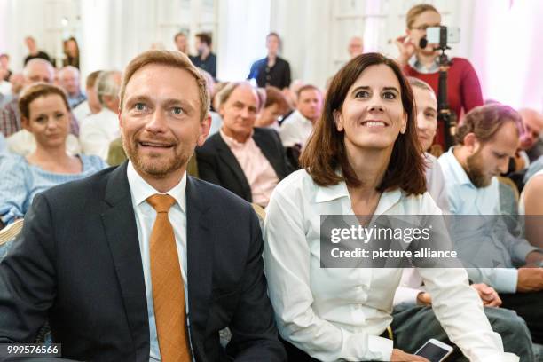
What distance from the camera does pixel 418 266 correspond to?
1772 mm

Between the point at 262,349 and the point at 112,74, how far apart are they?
3.80 meters

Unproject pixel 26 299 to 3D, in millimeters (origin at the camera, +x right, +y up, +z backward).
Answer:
(-495, -239, -1282)

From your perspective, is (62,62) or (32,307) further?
(62,62)

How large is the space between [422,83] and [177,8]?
21.1 ft

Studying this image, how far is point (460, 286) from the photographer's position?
168 centimetres

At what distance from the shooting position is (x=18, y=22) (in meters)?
8.98

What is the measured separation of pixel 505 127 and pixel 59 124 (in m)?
1.94

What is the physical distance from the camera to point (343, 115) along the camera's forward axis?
5.65 feet

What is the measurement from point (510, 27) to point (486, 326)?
198 inches

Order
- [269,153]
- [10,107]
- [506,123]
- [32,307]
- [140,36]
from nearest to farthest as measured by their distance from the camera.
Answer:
[32,307], [506,123], [269,153], [10,107], [140,36]

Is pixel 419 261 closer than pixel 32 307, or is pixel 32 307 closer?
pixel 32 307

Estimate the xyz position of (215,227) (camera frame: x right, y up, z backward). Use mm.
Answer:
(-132, -109, -1493)

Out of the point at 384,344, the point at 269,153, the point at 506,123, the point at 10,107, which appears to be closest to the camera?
the point at 384,344

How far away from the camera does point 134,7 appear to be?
8.00 meters

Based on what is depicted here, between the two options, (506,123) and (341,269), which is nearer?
(341,269)

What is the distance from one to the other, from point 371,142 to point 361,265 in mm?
324

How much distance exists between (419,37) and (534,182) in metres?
1.60

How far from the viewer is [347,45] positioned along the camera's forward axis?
26.0 feet

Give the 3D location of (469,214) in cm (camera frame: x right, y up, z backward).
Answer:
(79, -13, -252)

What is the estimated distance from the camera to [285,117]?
5.84 metres

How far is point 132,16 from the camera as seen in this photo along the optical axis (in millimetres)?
8016

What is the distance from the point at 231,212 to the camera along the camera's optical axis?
154 centimetres
